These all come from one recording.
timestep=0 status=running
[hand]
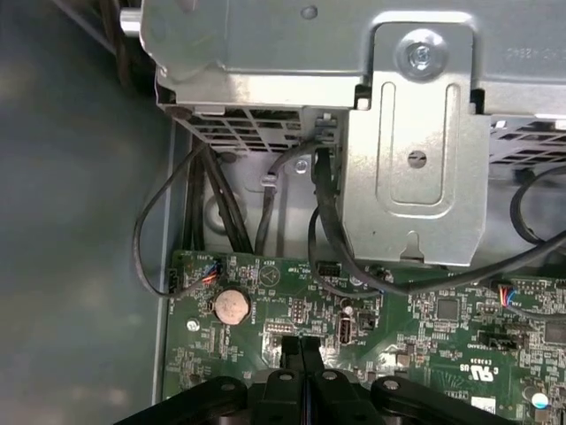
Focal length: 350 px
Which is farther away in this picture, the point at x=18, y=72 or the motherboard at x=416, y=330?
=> Probably the motherboard at x=416, y=330.
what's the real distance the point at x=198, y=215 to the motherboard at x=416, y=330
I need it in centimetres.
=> They're about 14.8 centimeters apart.
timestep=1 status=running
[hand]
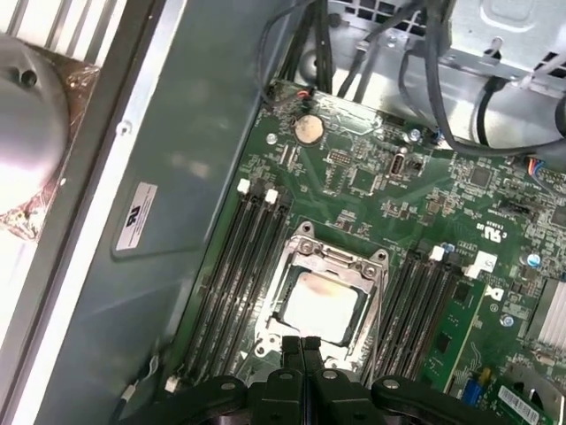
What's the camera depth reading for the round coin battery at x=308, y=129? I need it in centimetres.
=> It's 24.7 centimeters away.
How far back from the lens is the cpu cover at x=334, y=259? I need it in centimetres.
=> I'd estimate 24.3 centimeters.
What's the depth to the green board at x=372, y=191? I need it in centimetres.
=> Its depth is about 24.7 centimeters.
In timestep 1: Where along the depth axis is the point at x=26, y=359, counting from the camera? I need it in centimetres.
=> Estimated at 11.1 centimeters.
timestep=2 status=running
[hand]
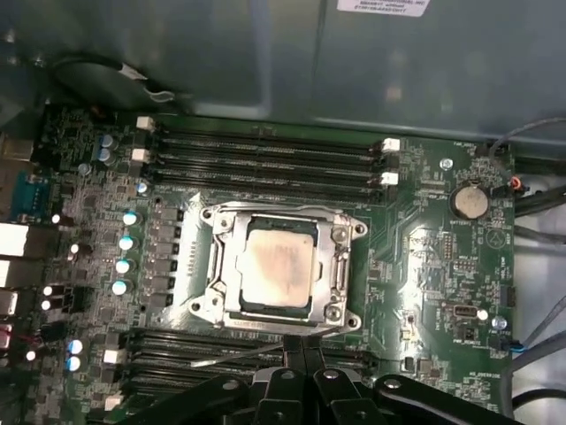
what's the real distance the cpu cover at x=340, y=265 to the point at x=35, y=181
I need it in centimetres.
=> Approximately 19.5 centimeters.
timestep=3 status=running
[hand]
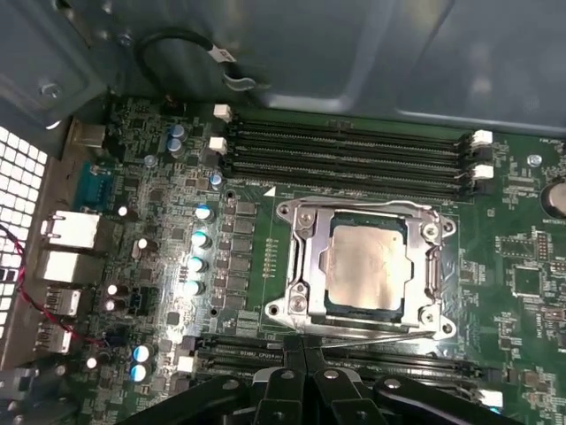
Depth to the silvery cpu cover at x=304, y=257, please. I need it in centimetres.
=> It's roughly 19.1 centimeters from the lens.
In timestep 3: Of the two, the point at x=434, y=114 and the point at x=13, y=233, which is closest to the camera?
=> The point at x=13, y=233 sits closer.
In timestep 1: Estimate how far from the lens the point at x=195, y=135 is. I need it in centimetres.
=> Close to 17.7 centimeters.
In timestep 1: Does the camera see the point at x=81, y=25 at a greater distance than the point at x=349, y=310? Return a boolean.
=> True
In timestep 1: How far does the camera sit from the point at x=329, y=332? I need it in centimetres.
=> Around 23.9 centimeters.
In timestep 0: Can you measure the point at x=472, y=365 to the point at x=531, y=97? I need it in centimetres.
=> Somewhere around 14.6 centimeters.
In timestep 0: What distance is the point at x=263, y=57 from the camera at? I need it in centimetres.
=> It's 12.8 centimeters away.
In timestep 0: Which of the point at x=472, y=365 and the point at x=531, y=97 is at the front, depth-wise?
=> Going with the point at x=531, y=97.
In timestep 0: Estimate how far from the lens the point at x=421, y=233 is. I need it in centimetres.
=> Looks like 12.0 centimeters.
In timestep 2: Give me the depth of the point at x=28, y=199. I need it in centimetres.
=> About 20.9 centimeters.
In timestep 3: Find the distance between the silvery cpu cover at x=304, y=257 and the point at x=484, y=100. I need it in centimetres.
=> It's about 12.9 centimeters.
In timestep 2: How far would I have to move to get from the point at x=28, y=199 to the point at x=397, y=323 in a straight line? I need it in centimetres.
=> Around 23.4 centimeters, point to point.
